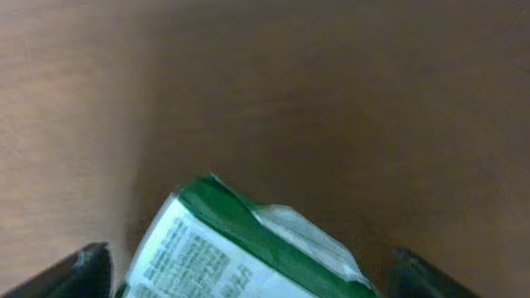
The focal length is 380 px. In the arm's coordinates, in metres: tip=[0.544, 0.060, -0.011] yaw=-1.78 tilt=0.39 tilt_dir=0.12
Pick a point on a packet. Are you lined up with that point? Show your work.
Packet: at (250, 275)
Going straight down, the gripper lands at: (245, 278)
Offset right in the picture: about 0.004 m
Offset up in the picture: about 0.010 m
Picture right, in the arm's axes = (cos(yaw), sin(yaw)) = (cos(-1.78), sin(-1.78)) = (-0.208, -0.978)
Picture up, in the arm's axes = (-sin(yaw), cos(yaw)) = (0.978, -0.208)
Move = offset right * picture right + offset up * picture up = 0.004 * (-0.208, -0.978) + 0.010 * (0.978, -0.208) = (0.009, -0.006) m
New position = tip + move = (0.544, 0.060) + (0.009, -0.006) = (0.553, 0.054) m
Length of the move = sqrt(0.009^2 + (-0.006)^2) = 0.011 m
Lined up (within 0.02 m)? 0.011 < 0.02, so yes
